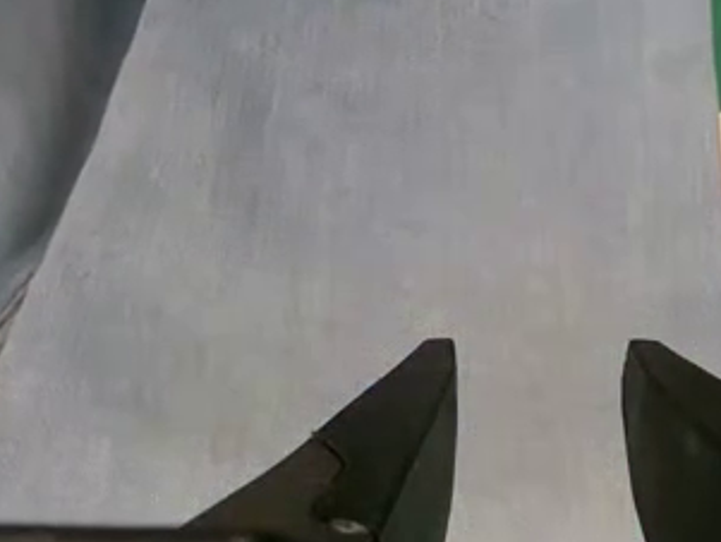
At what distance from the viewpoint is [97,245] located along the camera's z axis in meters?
0.290

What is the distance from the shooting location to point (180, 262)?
283 mm

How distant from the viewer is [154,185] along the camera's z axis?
29.7 cm

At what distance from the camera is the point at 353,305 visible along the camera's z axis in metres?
0.275

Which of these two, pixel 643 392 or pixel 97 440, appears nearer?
pixel 643 392

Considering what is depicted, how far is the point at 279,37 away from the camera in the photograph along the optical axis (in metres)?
0.324

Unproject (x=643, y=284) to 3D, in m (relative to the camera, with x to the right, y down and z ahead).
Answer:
(0.100, 0.005, 0.266)

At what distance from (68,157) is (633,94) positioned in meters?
0.221

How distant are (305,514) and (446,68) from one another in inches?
10.44

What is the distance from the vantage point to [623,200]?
27.6cm

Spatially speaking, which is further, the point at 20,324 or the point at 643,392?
the point at 20,324

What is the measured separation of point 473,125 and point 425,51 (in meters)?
0.040

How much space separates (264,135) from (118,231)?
6.4cm

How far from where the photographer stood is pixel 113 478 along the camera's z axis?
254mm

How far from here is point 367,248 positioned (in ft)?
0.927

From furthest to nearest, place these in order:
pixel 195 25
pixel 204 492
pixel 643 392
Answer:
pixel 195 25 > pixel 204 492 > pixel 643 392

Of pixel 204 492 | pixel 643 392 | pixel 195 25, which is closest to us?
pixel 643 392

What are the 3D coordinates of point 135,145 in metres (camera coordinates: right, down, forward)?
(-0.086, -0.049, 0.308)

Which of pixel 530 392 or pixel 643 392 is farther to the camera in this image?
pixel 530 392

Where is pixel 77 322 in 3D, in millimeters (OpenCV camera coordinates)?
(-95, 17, 277)

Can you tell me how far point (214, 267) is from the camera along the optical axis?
0.925 ft

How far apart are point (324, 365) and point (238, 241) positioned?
5.7 cm
